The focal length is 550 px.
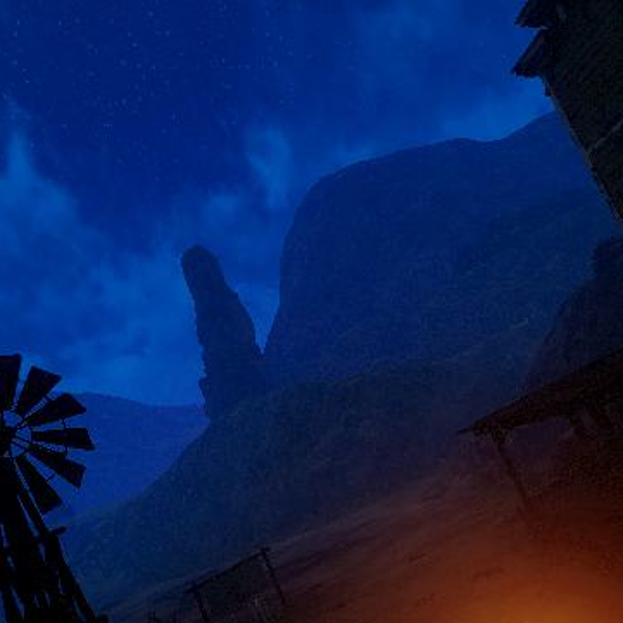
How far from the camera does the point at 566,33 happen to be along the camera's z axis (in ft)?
46.7

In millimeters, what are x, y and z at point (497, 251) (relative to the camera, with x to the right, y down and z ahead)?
(26670, -8083, 79550)

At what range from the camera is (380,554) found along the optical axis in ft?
70.6

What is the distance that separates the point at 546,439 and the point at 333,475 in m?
21.6

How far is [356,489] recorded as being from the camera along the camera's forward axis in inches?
1699

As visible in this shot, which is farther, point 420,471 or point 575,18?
point 420,471

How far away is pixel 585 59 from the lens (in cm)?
1393

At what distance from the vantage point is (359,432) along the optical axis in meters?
46.9

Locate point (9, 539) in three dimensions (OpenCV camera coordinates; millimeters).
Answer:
(-4605, 3517, 8181)

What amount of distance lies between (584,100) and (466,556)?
13161mm

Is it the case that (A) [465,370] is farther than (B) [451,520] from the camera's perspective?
Yes

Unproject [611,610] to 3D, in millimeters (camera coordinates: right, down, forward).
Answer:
(5573, 5548, 9542)

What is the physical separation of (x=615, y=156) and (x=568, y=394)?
6.13 meters

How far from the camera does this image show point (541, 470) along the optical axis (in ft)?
80.0

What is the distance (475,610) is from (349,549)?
46.6 feet

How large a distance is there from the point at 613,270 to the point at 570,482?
20004 mm

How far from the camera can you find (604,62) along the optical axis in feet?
44.2

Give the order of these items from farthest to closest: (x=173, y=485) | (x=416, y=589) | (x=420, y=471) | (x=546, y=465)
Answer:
1. (x=173, y=485)
2. (x=420, y=471)
3. (x=546, y=465)
4. (x=416, y=589)

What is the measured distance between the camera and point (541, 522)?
14348 mm

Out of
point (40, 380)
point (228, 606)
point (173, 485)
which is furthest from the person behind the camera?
point (173, 485)

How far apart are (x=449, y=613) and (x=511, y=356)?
4730 cm

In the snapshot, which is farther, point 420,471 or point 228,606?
point 420,471

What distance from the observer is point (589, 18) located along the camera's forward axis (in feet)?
44.5
